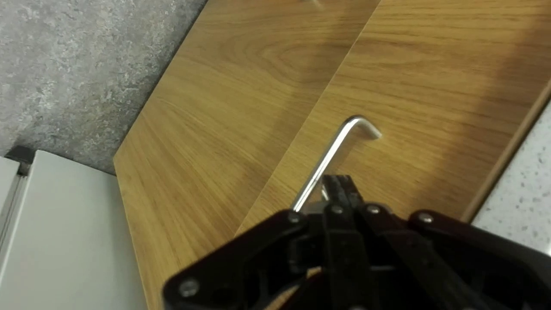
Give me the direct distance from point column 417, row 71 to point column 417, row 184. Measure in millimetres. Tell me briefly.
Just about 82 mm.

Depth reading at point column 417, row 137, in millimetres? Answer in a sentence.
It's about 196 mm away.

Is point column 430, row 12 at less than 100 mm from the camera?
no

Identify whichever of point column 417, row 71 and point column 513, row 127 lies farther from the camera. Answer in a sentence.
I'd go with point column 417, row 71.

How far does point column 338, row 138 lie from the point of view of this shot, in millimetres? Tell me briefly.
Roughly 217 mm.

